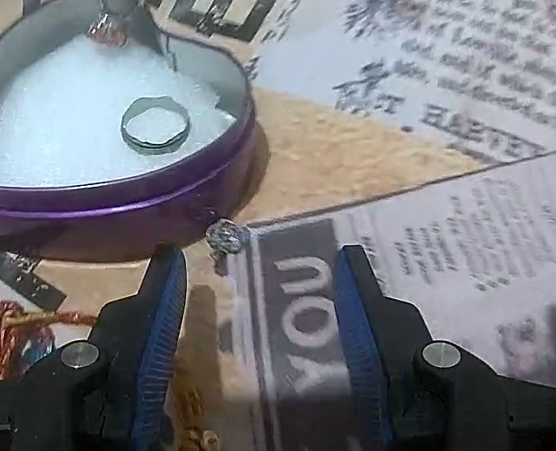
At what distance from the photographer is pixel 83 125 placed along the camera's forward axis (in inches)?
5.80

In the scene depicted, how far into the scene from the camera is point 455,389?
0.07m

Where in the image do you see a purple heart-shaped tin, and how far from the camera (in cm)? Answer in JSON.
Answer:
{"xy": [75, 209], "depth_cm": 13.0}

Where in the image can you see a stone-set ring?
[116, 17]

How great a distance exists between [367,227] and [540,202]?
0.06 meters

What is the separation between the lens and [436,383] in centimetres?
7.9

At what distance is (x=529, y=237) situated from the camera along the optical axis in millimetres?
149

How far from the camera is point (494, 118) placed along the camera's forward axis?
17.0 cm

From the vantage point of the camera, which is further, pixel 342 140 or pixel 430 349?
pixel 342 140

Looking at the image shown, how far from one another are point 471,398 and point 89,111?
0.446 feet

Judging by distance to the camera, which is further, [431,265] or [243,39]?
[243,39]

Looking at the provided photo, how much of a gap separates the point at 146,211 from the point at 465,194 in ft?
0.33

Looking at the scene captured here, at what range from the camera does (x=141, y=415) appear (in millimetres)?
76

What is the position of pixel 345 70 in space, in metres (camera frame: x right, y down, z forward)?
(0.026, -0.059, 0.184)

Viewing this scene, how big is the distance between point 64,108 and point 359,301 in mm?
113

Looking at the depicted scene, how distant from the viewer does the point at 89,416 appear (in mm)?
73

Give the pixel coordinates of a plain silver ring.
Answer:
(156, 126)

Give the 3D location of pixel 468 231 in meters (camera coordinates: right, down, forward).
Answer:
(0.061, 0.004, 0.152)

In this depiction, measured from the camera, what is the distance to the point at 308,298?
0.478 feet

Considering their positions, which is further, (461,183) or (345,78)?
(345,78)

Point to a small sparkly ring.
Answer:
(225,235)
